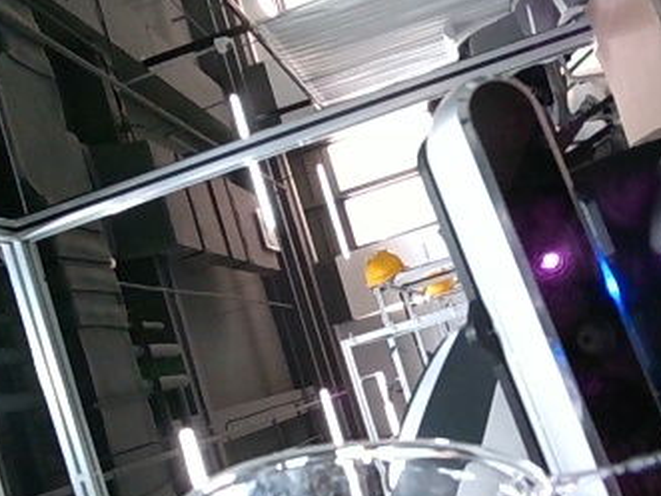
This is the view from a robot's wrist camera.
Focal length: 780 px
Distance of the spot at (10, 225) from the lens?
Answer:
156.1 centimetres
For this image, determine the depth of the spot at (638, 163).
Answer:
22.1 centimetres
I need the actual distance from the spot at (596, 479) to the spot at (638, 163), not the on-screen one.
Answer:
9.4 centimetres
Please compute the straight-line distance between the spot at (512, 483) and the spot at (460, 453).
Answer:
1.2 centimetres
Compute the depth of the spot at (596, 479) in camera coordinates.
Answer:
18.8 centimetres
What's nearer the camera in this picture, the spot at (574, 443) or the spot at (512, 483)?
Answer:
the spot at (512, 483)
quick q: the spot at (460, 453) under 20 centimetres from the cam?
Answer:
yep
